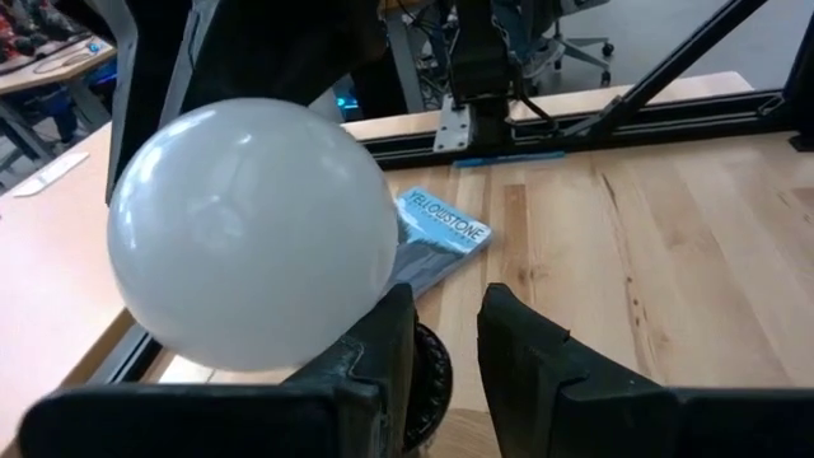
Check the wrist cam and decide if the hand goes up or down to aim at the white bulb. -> up
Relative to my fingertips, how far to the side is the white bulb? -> left 42 millimeters
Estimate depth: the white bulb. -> 85 millimeters
